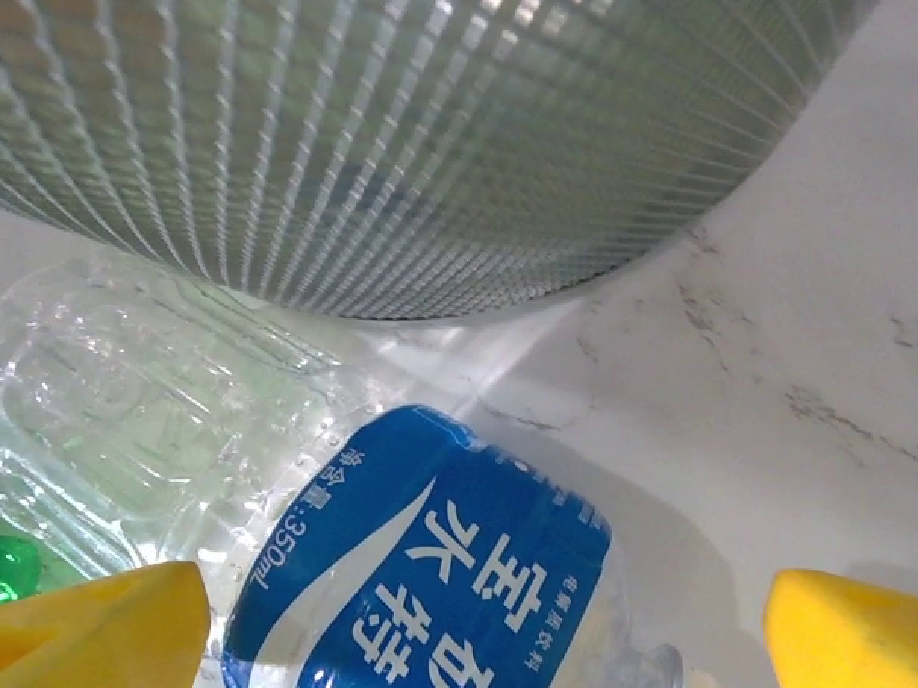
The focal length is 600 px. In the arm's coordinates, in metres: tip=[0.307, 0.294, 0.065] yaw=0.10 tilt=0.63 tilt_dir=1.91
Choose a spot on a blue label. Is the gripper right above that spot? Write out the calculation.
Blue label: at (418, 590)
Spot straight below the gripper: (488, 598)
Offset right in the picture ≈ -0.009 m
Offset up in the picture ≈ 0.003 m
Picture right, in the arm's axes = (cos(yaw), sin(yaw)) = (cos(0.10), sin(0.10)) = (0.995, 0.100)
Picture up, in the arm's axes = (-sin(yaw), cos(yaw)) = (-0.100, 0.995)
Move = offset right × picture right + offset up × picture up = -0.009 × (0.995, 0.100) + 0.003 × (-0.100, 0.995) = (-0.009, 0.002) m
Goal = tip + move = (0.307, 0.294) + (-0.009, 0.002) = (0.298, 0.296) m
Distance to move = √((-0.009)² + 0.002²) = 0.009 m
Lined up (within 0.02 m)? 0.009 < 0.02, so yes
